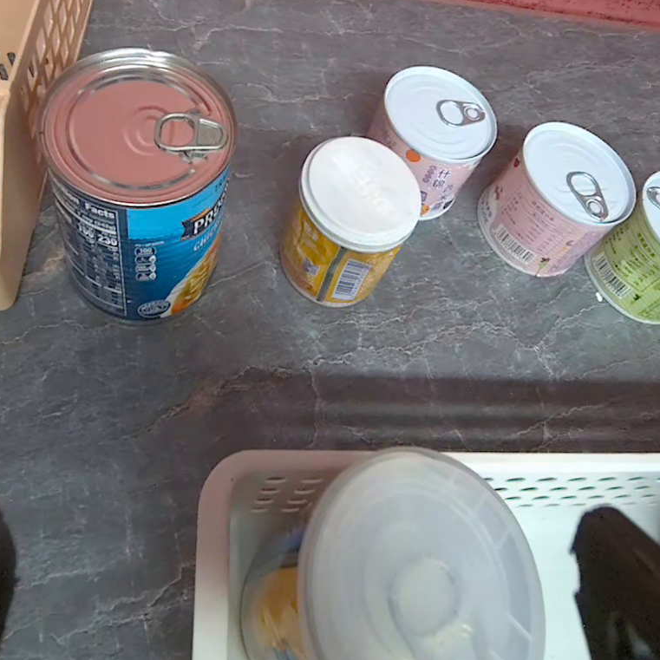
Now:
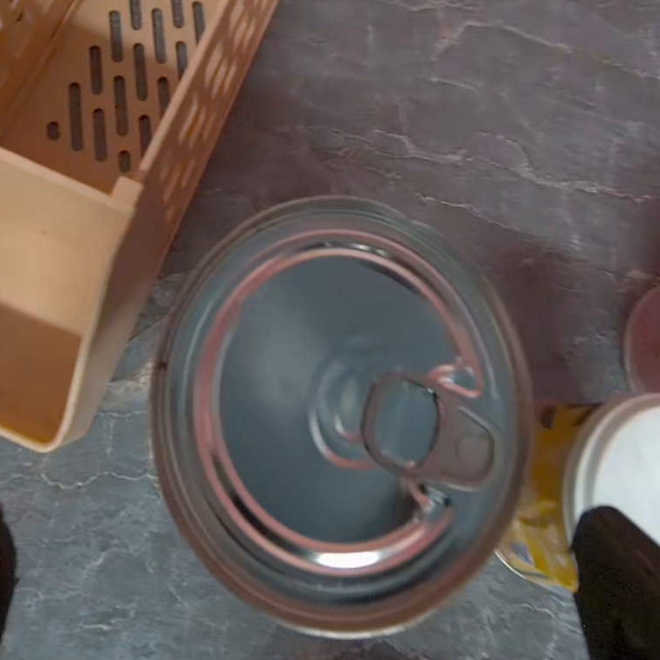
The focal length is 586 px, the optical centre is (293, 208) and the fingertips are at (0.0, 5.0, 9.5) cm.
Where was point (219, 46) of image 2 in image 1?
[41, 39]
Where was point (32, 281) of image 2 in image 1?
out of view
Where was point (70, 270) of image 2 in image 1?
out of view
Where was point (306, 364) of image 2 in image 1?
[120, 119]
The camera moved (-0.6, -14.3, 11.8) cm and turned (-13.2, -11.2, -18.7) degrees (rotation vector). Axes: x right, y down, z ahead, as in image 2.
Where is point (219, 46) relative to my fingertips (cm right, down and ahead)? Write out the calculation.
Match in image 1: (41, 39)
Lens distortion: small
With the camera's turn undone = (41, 39) rotated by (13.2, 11.2, 18.7) degrees = (238, -165)
Disparity in y = -165 − 46 = -211 px
Pixels from centre = -165 − 208 = -373 px
Depth = (focal length × move down − pixels from centre × move ahead) ÷ disparity = (586 × (-14.3) − (-373) × 11.8) ÷ (-211) = (-8379.8 − (-4401.4)) ÷ (-211) = -3978.4 ÷ (-211) = 18.9 cm
Right of the camera ≈ -2.4 cm
Down from the camera ≈ -4.9 cm
From the fingertips = (right, down, depth) − fingertips = (-2.4, -4.9, 18.9) − (0.0, 5.0, 9.5) = (-2.4, -9.9, 9.4) cm
Is that point where the fingertips would close? no
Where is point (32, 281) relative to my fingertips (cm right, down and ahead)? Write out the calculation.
Match in image 1: out of view, so can't triangulate
Depth by eye ≈ 22.1 cm
Right of the camera ≈ -9.8 cm
Down from the camera ≈ 2.6 cm
From the fingertips = (right, down, depth) − fingertips = (-9.8, 2.6, 22.1) − (0.0, 5.0, 9.5) = (-9.8, -2.4, 12.6) cm
Is that point where the fingertips would close? no
